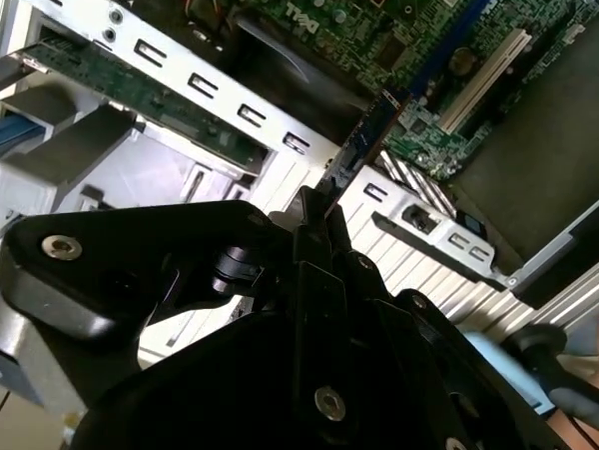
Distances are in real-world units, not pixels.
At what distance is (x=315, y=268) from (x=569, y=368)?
3.360 ft

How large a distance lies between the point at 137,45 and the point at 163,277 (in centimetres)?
10.7

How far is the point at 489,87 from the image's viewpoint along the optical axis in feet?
1.03

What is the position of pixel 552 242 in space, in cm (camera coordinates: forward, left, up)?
(21.3, -13.7, -1.0)

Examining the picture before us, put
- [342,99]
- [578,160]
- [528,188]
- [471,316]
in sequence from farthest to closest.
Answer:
[471,316] > [528,188] > [578,160] > [342,99]

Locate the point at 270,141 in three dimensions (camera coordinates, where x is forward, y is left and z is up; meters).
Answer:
(0.169, 0.013, 0.036)

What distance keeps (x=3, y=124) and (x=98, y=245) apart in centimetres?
26.7

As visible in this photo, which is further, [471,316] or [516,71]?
[471,316]

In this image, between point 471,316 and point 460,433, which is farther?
point 471,316

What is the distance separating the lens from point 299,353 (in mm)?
70

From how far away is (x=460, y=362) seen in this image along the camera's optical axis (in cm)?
9.8

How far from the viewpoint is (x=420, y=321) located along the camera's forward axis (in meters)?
0.11

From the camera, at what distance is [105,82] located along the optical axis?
0.826ft

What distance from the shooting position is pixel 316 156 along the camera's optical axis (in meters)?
0.17

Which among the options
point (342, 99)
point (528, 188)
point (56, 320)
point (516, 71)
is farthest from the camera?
point (516, 71)

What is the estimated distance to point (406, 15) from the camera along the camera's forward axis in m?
0.29

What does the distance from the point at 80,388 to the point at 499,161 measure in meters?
0.33

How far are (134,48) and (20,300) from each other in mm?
115

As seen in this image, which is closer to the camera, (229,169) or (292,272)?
(292,272)

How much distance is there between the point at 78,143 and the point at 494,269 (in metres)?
0.27

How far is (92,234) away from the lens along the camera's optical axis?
7.8 cm

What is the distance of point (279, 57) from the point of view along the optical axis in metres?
0.17

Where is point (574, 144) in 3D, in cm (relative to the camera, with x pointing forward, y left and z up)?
(26.0, -18.2, 5.3)
